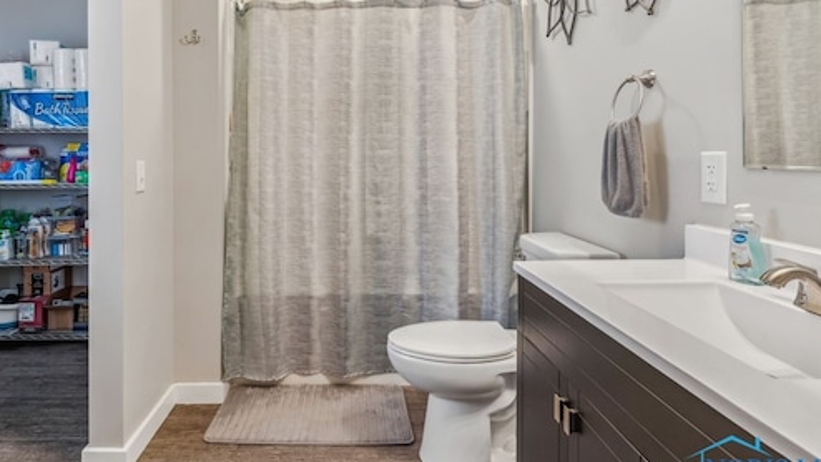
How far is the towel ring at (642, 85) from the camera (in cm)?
170.6
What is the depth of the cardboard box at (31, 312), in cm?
342.2
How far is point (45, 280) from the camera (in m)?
3.461
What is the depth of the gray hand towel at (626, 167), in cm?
164.5
